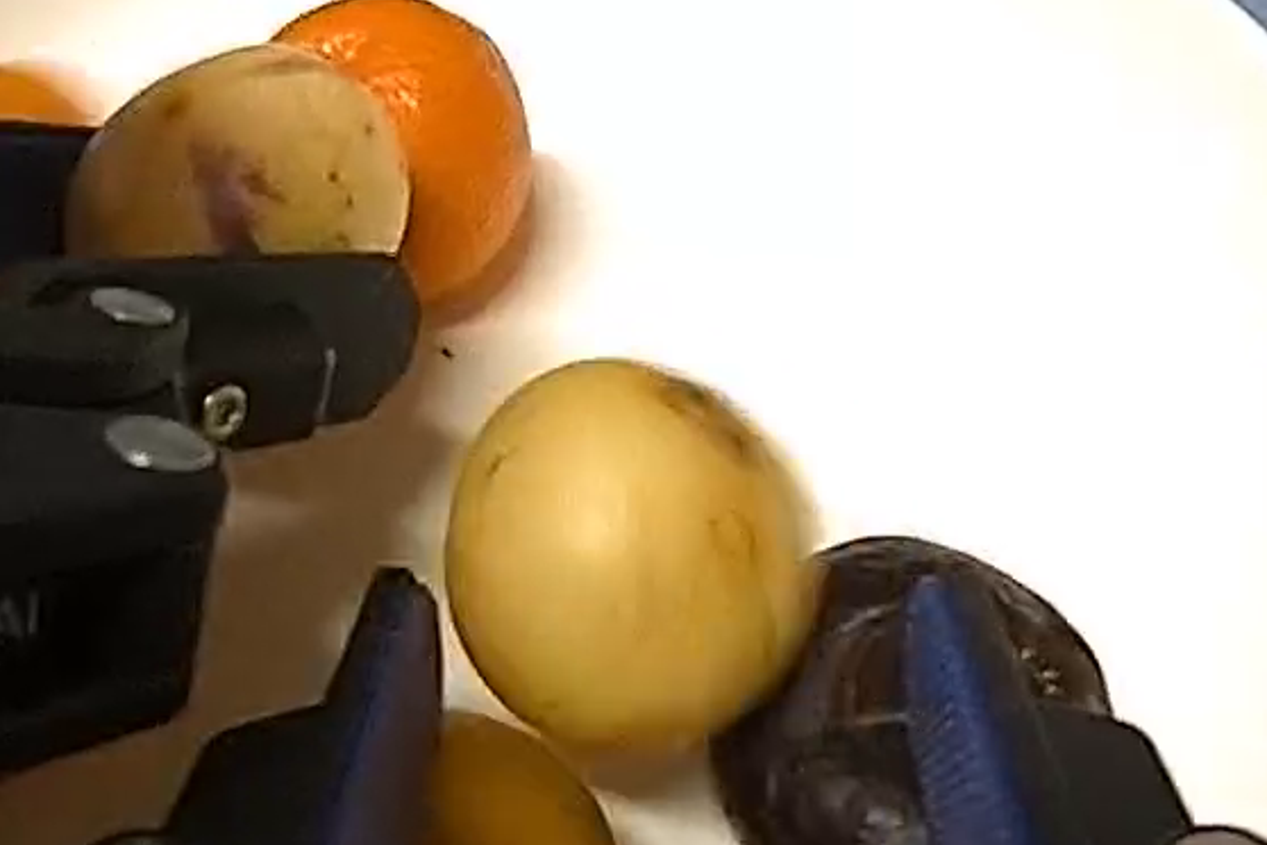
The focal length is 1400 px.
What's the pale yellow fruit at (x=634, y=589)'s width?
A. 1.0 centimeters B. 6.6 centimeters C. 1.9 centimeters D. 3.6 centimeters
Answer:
D. 3.6 centimeters
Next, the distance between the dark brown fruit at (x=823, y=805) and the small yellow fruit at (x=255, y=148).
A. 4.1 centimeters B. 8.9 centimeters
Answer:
B. 8.9 centimeters
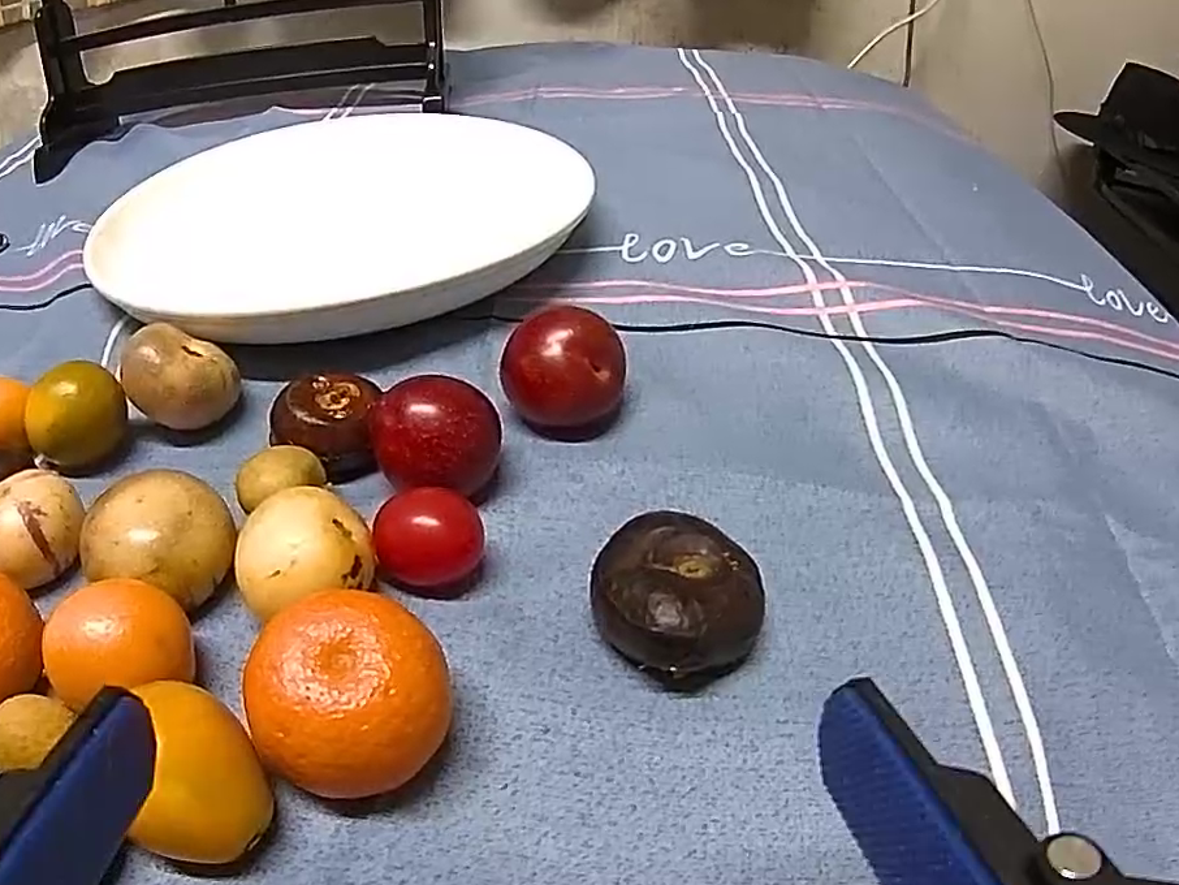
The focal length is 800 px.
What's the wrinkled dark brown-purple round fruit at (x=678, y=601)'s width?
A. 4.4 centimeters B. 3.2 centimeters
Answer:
A. 4.4 centimeters
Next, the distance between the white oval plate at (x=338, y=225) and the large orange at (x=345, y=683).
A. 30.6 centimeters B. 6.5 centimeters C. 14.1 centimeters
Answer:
A. 30.6 centimeters
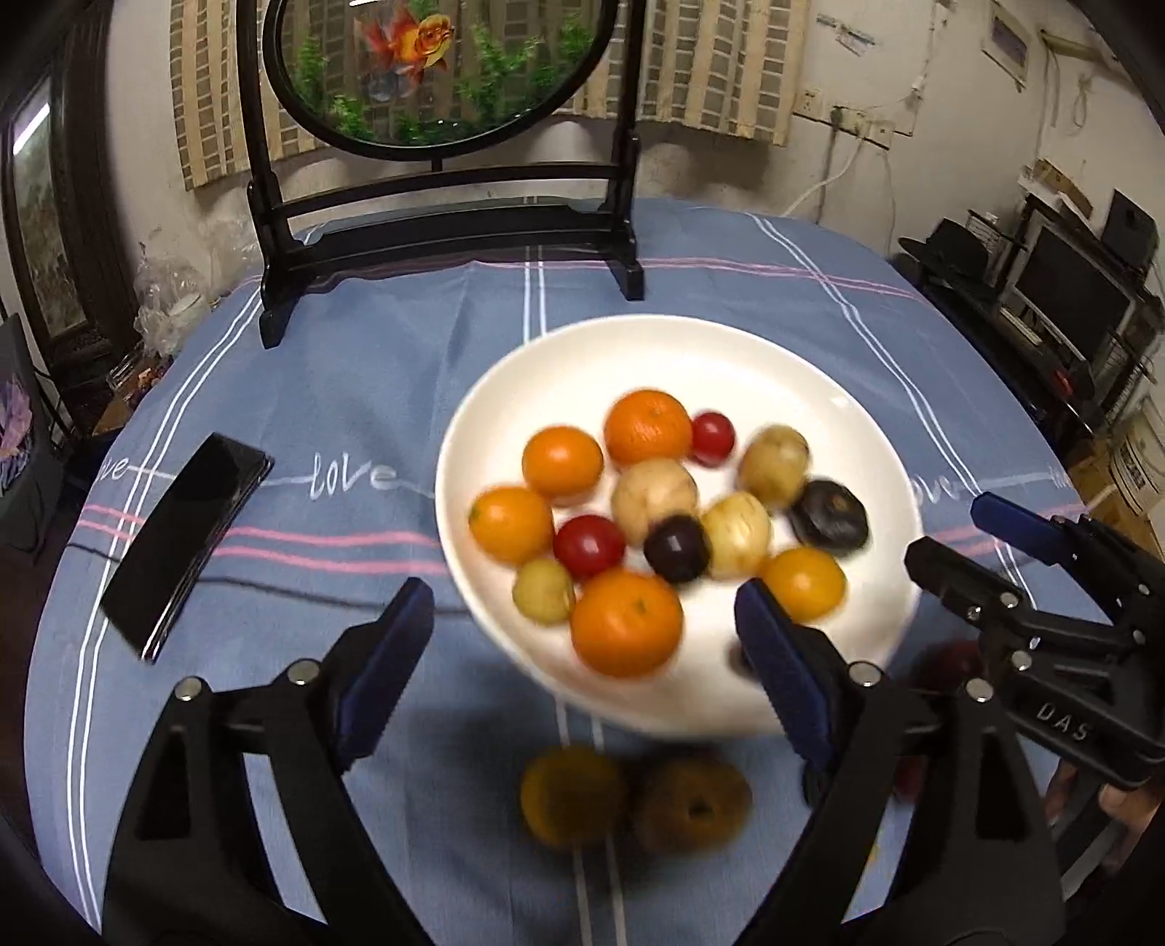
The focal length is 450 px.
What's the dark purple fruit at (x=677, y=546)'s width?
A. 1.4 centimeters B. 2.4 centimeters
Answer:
B. 2.4 centimeters
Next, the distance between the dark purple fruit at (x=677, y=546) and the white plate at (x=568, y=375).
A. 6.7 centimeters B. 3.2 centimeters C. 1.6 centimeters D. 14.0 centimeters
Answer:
D. 14.0 centimeters
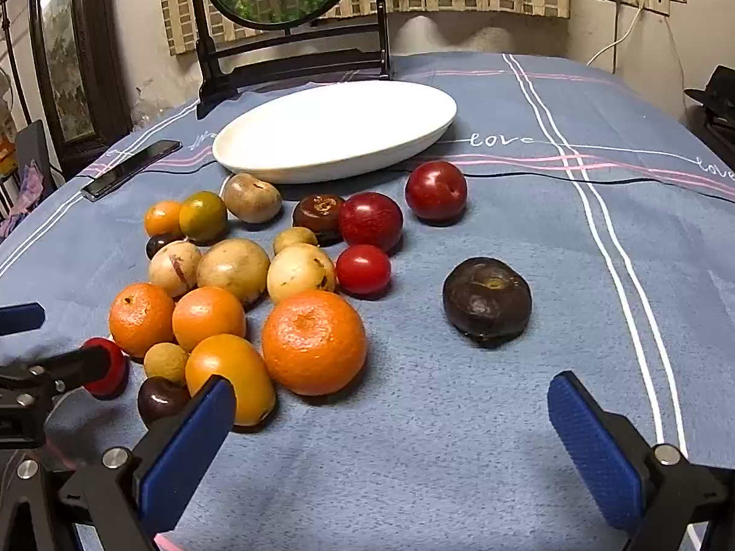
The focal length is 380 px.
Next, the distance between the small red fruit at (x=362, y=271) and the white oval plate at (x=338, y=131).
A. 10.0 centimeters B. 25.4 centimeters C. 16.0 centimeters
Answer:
B. 25.4 centimeters
